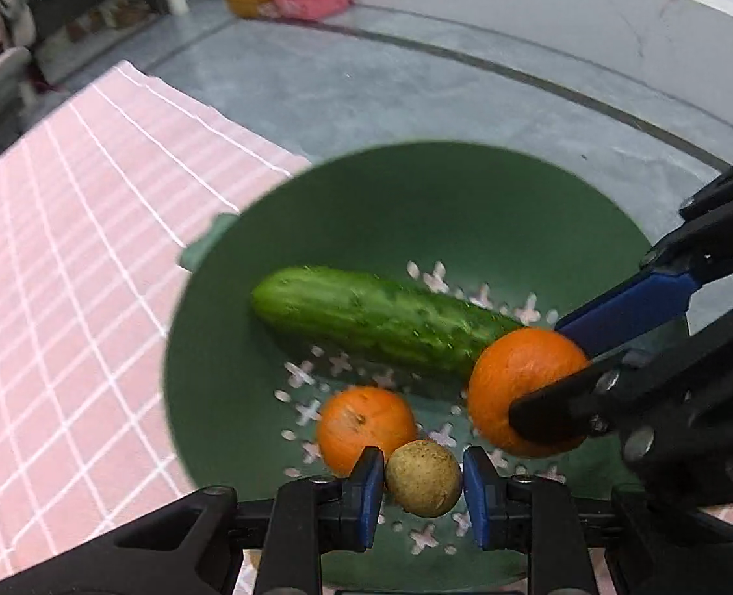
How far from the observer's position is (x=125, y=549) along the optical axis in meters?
0.066

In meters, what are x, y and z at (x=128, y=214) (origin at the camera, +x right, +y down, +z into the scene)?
(-0.199, -0.072, 0.367)

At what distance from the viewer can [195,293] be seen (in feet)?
0.650

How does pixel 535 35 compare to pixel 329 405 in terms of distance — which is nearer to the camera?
pixel 329 405

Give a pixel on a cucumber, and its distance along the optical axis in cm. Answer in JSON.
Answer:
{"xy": [375, 320], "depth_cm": 19.2}

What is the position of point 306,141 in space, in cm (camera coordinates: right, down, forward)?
(-14.8, -36.9, 110.0)

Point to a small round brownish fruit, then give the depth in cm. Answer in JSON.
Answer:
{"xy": [425, 479], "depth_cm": 13.0}

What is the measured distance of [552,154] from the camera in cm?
92.7

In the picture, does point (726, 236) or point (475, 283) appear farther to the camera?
point (475, 283)

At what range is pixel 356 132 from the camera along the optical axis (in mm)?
1081

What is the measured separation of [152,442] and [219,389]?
0.076 m

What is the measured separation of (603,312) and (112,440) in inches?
10.04

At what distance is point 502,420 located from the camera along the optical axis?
0.133 meters

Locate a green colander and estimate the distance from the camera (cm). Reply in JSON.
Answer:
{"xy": [427, 171], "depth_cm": 22.3}

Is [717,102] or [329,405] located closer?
[329,405]

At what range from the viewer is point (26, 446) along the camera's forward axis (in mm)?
250

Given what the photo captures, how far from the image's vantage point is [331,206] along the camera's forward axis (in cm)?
23.2

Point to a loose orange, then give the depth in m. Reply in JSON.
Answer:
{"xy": [362, 424], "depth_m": 0.181}

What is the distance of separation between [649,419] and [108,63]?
2.717 meters

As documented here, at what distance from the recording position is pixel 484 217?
227 mm

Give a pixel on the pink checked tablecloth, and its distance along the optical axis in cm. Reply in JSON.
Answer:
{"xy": [37, 301], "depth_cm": 33.1}

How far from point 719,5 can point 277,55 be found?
1.325 meters
